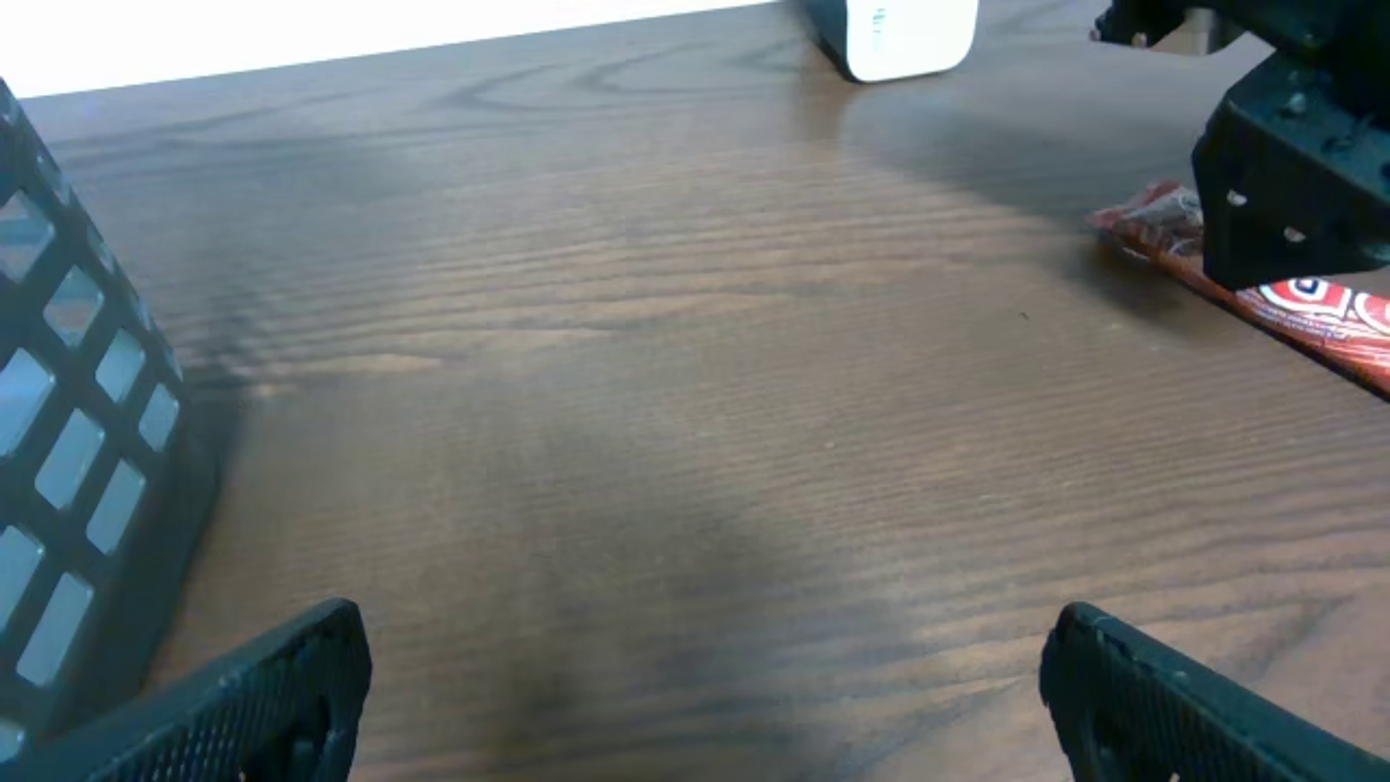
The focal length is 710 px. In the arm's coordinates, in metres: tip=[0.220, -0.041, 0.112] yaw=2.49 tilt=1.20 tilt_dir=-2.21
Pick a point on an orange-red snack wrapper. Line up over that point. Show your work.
Orange-red snack wrapper: at (1330, 316)
Where the gripper would land: below the picture
Gap right in the picture ≈ 0.254 m
Gap up in the picture ≈ 0.177 m
Picture right, in the arm's axes = (cos(yaw), sin(yaw)) = (cos(2.49), sin(2.49)) = (-0.795, 0.606)
Picture up, in the arm's axes = (-sin(yaw), cos(yaw)) = (-0.606, -0.795)
Move = gap right × picture right + gap up × picture up = 0.254 × (-0.795, 0.606) + 0.177 × (-0.606, -0.795) = (-0.309, 0.013) m
Goal = tip + move = (0.220, -0.041) + (-0.309, 0.013) = (-0.089, -0.028) m
Length of the move = √((-0.309)² + 0.013²) = 0.309 m
Lined up already (within 0.02 m)? 0.309 ≥ 0.02, so no
